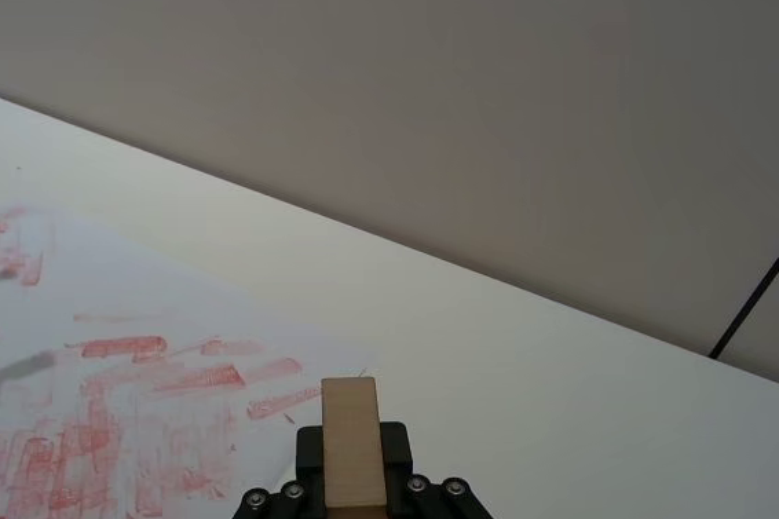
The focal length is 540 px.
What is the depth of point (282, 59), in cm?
38.5
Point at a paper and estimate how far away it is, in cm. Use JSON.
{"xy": [106, 427], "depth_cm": 23.8}
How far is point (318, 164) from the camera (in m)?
0.411
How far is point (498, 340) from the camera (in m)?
0.314
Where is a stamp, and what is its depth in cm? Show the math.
Location: (353, 446)
Edge pixels: (322, 464), (383, 461)
Span in pixels = sqrt((383 - 322)^2 + (464 - 461)^2) = 61 px
True span ≈ 1.7 cm
Distance from the camera = focal length * true span / span in pixels = 540 * 1.7 / 61 = 15.0 cm
